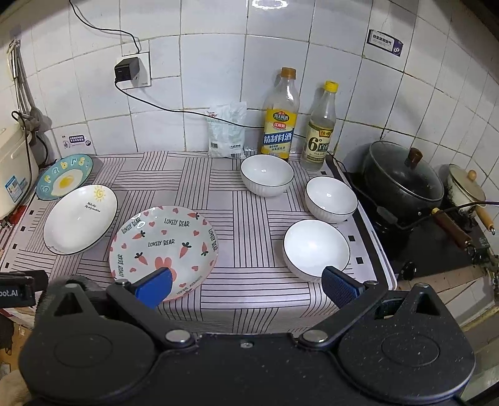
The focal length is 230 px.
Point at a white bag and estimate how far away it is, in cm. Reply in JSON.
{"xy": [226, 131], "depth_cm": 56.0}
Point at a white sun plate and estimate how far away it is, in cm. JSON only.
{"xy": [80, 219], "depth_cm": 44.2}
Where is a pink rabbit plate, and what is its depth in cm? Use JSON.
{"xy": [164, 248], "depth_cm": 41.0}
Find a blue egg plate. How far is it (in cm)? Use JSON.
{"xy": [65, 176], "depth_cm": 52.8}
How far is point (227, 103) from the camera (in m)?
0.553
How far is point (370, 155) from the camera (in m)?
0.549
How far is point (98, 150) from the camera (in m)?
0.604
